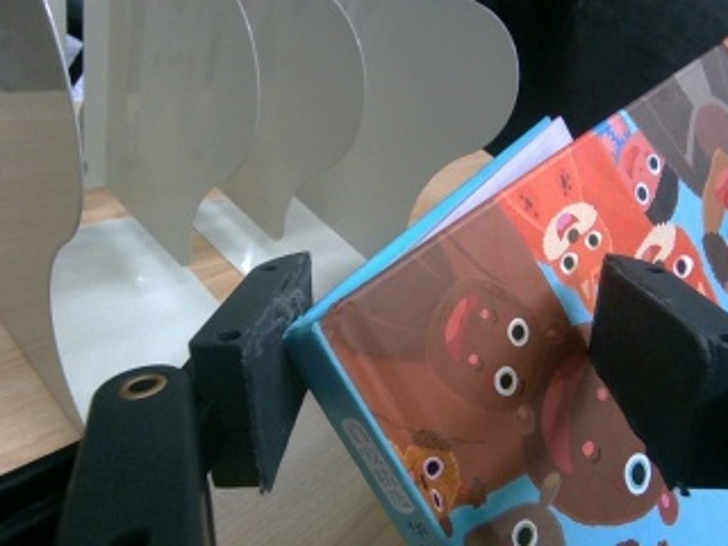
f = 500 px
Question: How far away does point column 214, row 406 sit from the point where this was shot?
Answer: 2.9 in

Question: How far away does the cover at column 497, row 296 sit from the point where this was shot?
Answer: 4.5 in

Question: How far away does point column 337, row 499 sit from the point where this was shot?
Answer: 8.1 in

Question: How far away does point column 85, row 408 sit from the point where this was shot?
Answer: 8.0 in

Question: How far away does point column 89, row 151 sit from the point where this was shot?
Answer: 10.3 in

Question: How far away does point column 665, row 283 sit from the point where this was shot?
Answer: 3.2 in

